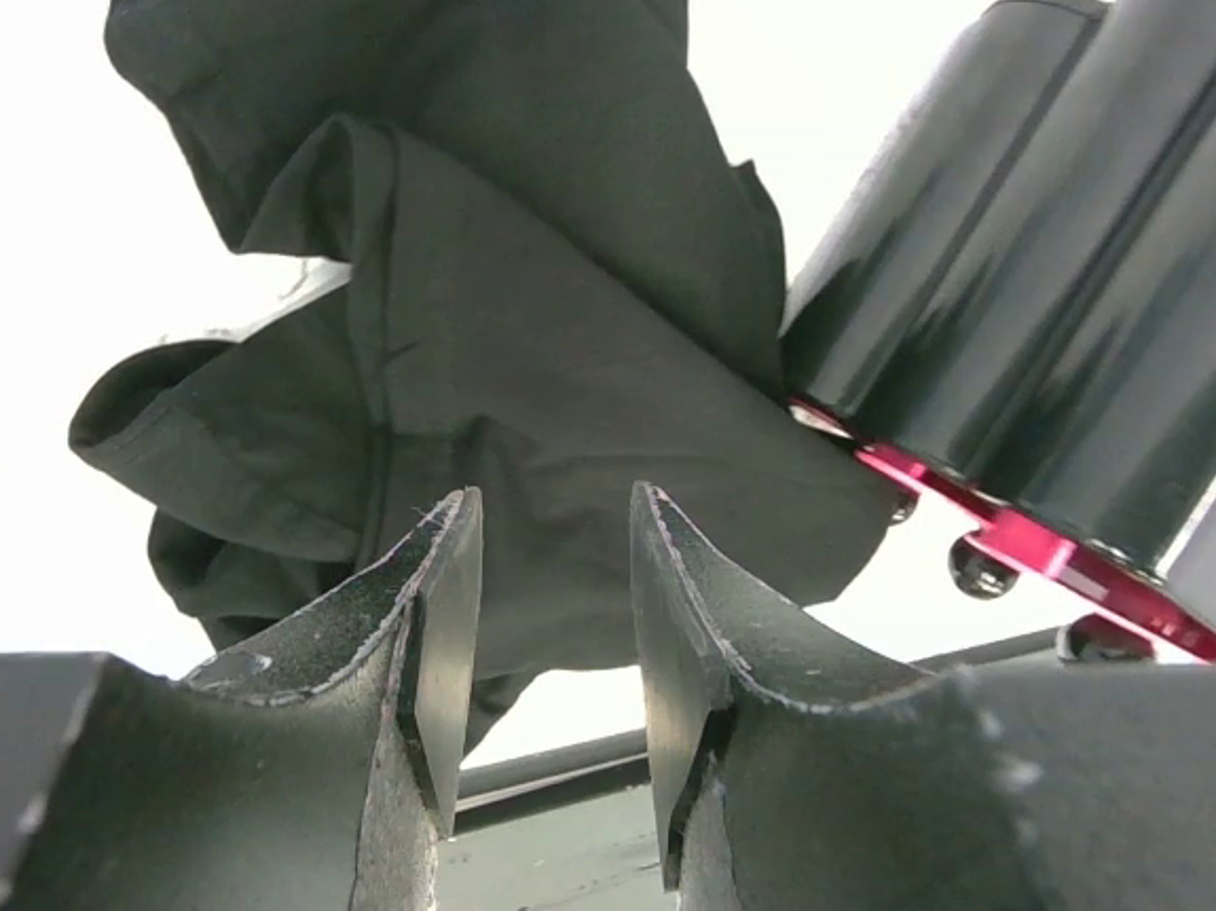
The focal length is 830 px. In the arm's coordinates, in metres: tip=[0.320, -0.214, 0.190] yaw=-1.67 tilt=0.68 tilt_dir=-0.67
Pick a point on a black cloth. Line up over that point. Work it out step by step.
Black cloth: at (426, 91)
Where the gripper would land: (398, 355)
Error right in the image ≈ 0.016 m
Error up in the image ≈ 0.077 m
Image right, in the arm's axes = (cos(yaw), sin(yaw)) = (cos(-1.67), sin(-1.67)) = (-0.099, -0.995)
Image up, in the arm's axes = (-sin(yaw), cos(yaw)) = (0.995, -0.099)
Move = error right × image right + error up × image up = 0.016 × (-0.099, -0.995) + 0.077 × (0.995, -0.099) = (0.075, -0.024) m
Goal = tip + move = (0.320, -0.214) + (0.075, -0.024) = (0.395, -0.238) m
Length of the move = √(0.075² + (-0.024)²) = 0.079 m
Lined up before moving (within 0.02 m)? 0.079 ≥ 0.02, so no
